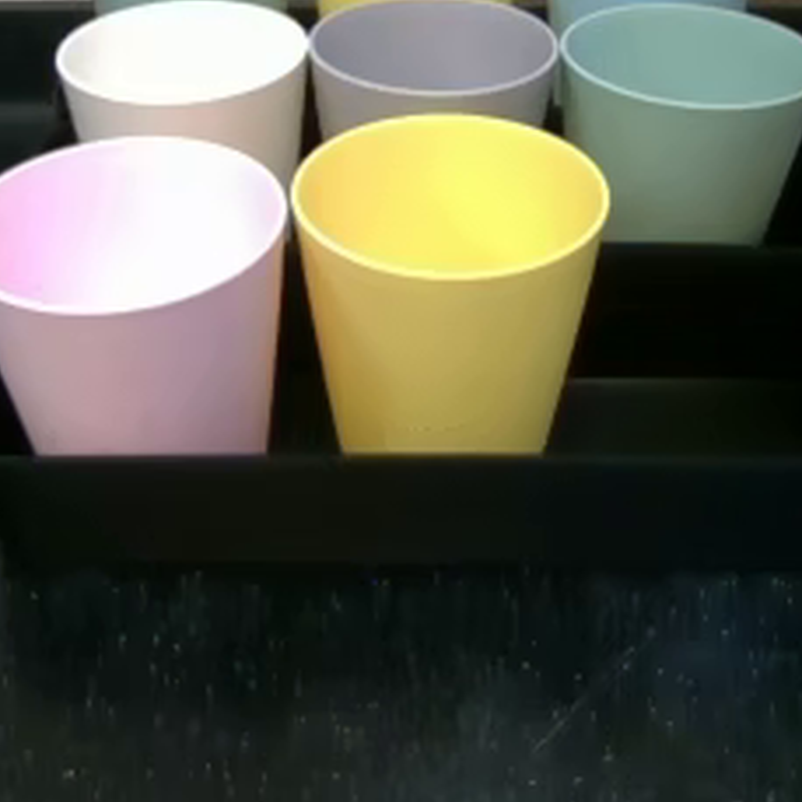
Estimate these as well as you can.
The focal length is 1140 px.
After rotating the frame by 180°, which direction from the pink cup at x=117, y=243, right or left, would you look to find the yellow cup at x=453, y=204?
Left
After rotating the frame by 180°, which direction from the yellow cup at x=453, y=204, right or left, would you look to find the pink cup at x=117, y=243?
Right
